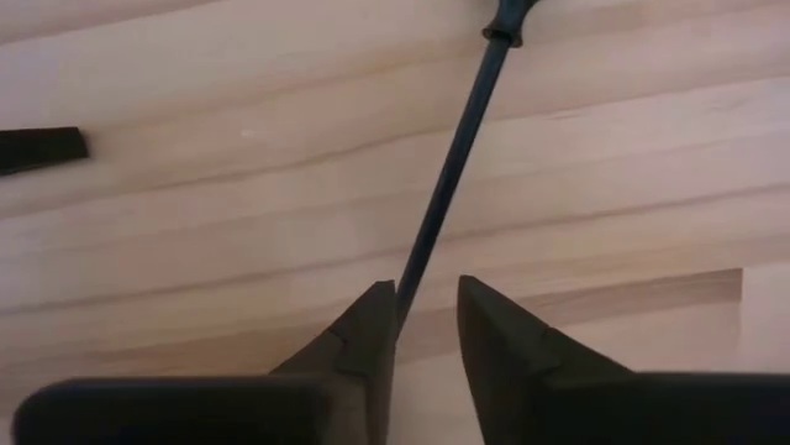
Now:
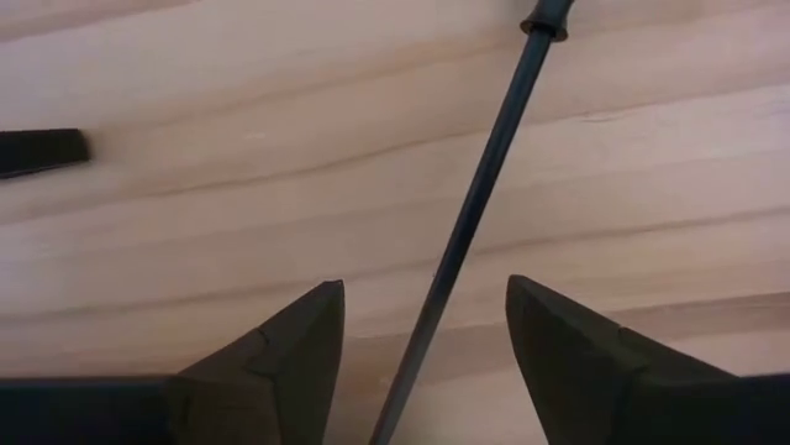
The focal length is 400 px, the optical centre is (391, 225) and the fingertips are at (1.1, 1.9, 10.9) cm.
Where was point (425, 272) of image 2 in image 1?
[399, 259]
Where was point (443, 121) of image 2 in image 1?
[418, 119]
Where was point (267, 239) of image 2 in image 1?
[258, 229]
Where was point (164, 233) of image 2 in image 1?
[161, 225]
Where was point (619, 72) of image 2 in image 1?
[578, 74]
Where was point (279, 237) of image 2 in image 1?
[269, 228]
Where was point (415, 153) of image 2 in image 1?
[392, 148]
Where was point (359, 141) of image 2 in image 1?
[342, 137]
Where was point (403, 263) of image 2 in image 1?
[381, 250]
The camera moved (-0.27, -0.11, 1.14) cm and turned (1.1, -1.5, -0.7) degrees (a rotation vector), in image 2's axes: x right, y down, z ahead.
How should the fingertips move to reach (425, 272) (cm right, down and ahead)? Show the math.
Match in image 1: (399, 259)
Lens distortion: small, but the point shifts too little to triangulate reliably
Estimated depth: about 13.5 cm
Right of the camera = (x - centre x) * depth / focal length = (425 - 391) * 13.5 / 400 = 1.1 cm
Down from the camera = (y - centre y) * depth / focal length = (272 - 225) * 13.5 / 400 = 1.6 cm
From the fingertips = (right, down, depth) - fingertips = (1.1, 1.6, 13.5) - (1.1, 1.9, 10.9) = (0.0, -0.3, 2.6) cm
If I closed now, would that point be between the fingertips? no
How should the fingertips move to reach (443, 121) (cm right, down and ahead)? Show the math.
Match in image 1: (418, 119)
Lens distortion: small
Without the rotation = (418, 119) rotated by (-1.1, 1.5, 0.7) degrees = (430, 127)
Disparity in x = 430 - 443 = -13 px
Pixels from centre = 430 - 391 = 39 px
Depth = (focal length * move right - pixels from centre * move ahead) / disparity = (400 * (-0.27) - 39 * 1.14) / (-13) = (-108 - 44.46) / (-13) = -152.46 / (-13) = 11.7 cm
Right of the camera = (x - centre x) * depth / focal length = (443 - 391) * 11.7 / 400 = 1.5 cm
Down from the camera = (y - centre y) * depth / focal length = (121 - 225) * 11.7 / 400 = -3.0 cm
From the fingertips = (right, down, depth) - fingertips = (1.5, -3.0, 11.7) - (1.1, 1.9, 10.9) = (0.4, -4.9, 0.8) cm
If I closed now, would that point be between the fingertips? no
